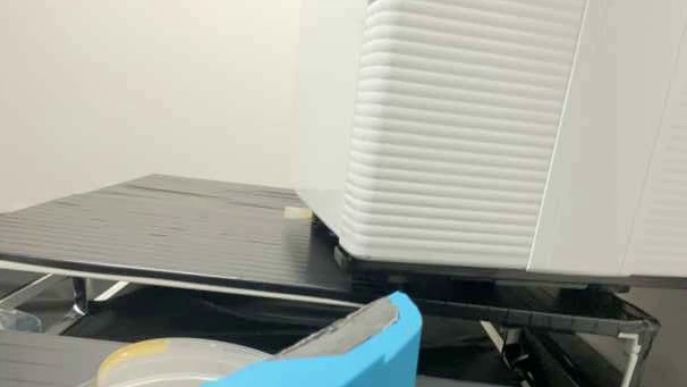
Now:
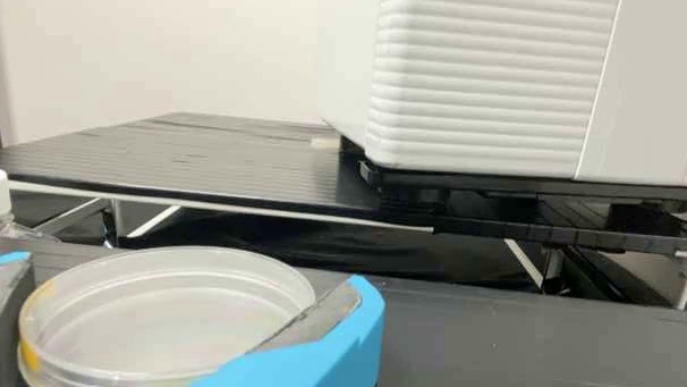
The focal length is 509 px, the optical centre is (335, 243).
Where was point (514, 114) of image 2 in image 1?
[472, 215]
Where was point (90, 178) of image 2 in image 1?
[70, 257]
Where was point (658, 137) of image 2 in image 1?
[597, 236]
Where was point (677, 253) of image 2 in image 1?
[620, 335]
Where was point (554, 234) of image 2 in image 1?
[511, 316]
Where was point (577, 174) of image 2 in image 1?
[529, 266]
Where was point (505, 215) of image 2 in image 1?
[466, 296]
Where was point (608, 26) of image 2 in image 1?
[551, 144]
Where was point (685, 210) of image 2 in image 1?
[626, 291]
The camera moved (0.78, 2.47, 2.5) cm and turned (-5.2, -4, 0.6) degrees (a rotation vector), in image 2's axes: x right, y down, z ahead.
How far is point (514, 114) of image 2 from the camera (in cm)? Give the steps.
Same point in image 1: (472, 215)
Lens distortion: small
With the camera's turn undone = (472, 215) rotated by (5.2, 4, -0.6) degrees = (512, 165)
Shift in y = 165 − 114 = 51 px
Pixels from centre = 165 − 243 = -78 px
Depth = (focal length × move down − pixels from centre × move ahead) / shift = (509 × 2.47 − (-78) × 2.5) / 51 = (1257.23 − (-195)) / 51 = 1452.23 / 51 = 28.5 cm
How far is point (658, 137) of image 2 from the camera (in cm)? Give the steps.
Same point in image 1: (597, 236)
Lens distortion: small
With the camera's turn undone = (597, 236) rotated by (5.2, 4, -0.6) degrees = (645, 185)
Shift in y = 185 − 137 = 48 px
Pixels from centre = 185 − 243 = -58 px
Depth = (focal length × move down − pixels from centre × move ahead) / shift = (509 × 2.47 − (-58) × 2.5) / 48 = (1257.23 − (-145)) / 48 = 1402.23 / 48 = 29.2 cm
